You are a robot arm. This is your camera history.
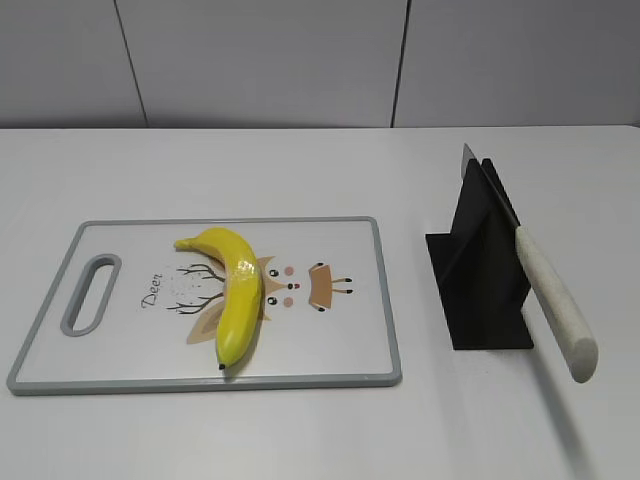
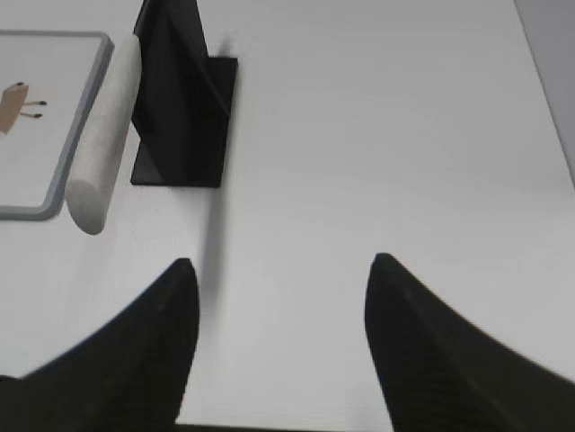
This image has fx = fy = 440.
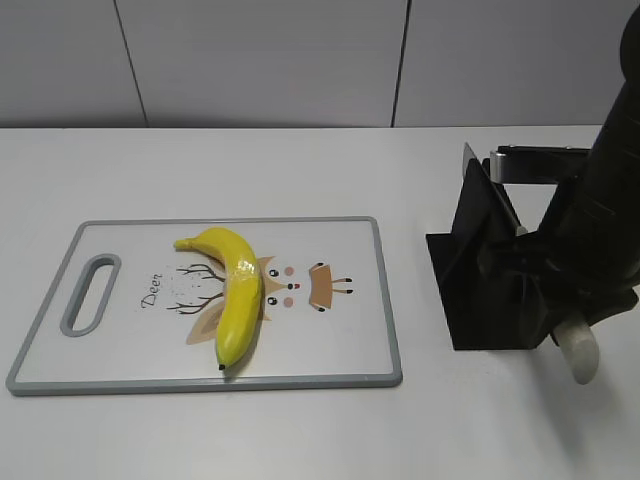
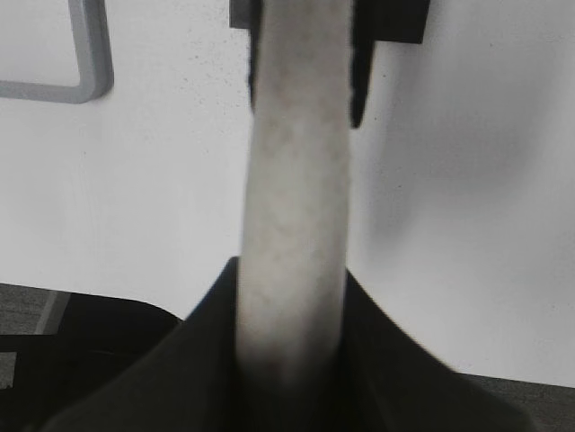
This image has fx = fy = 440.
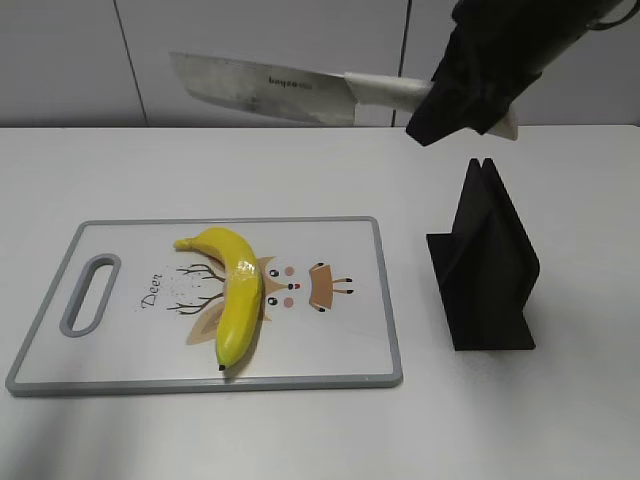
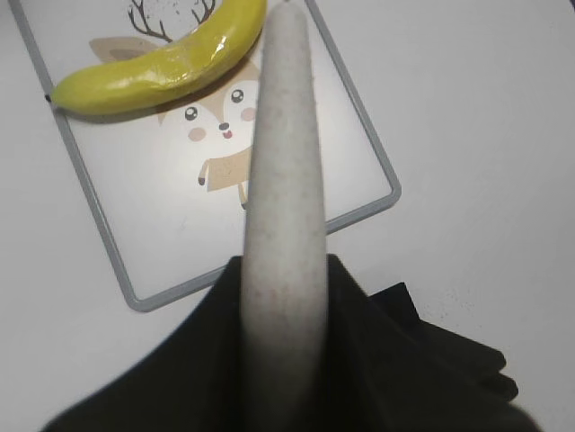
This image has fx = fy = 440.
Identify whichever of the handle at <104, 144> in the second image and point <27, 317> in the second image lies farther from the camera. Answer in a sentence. Of the handle at <104, 144> in the second image and point <27, 317> in the second image, the one with the larger depth is point <27, 317> in the second image.
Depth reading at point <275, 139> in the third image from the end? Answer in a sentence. Relative to the camera, point <275, 139> in the third image from the end sits at a depth of 6.3 cm.
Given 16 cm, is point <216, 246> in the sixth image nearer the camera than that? No.
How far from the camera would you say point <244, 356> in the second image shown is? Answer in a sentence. The camera is separated from point <244, 356> in the second image shown by 32.1 cm.
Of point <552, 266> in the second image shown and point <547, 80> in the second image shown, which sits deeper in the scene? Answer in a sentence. Measured from the camera, the farther of point <552, 266> in the second image shown and point <547, 80> in the second image shown is point <547, 80> in the second image shown.
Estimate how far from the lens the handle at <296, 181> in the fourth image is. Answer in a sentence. The handle at <296, 181> in the fourth image sits 6.3 cm from the camera.
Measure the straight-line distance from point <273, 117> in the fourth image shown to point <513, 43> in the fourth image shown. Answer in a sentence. A string stretched from point <273, 117> in the fourth image shown to point <513, 43> in the fourth image shown would measure 15.9 cm.
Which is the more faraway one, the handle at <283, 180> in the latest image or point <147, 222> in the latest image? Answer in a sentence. Of the handle at <283, 180> in the latest image and point <147, 222> in the latest image, the camera is farther from point <147, 222> in the latest image.
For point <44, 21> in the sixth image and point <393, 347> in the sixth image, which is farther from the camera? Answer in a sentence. In terms of distance to the camera, between point <44, 21> in the sixth image and point <393, 347> in the sixth image the larger belongs to point <44, 21> in the sixth image.
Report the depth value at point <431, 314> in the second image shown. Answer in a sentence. In camera coordinates, point <431, 314> in the second image shown has a depth of 8.7 cm.
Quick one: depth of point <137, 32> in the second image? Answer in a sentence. The picture puts point <137, 32> in the second image at a depth of 29.1 cm.
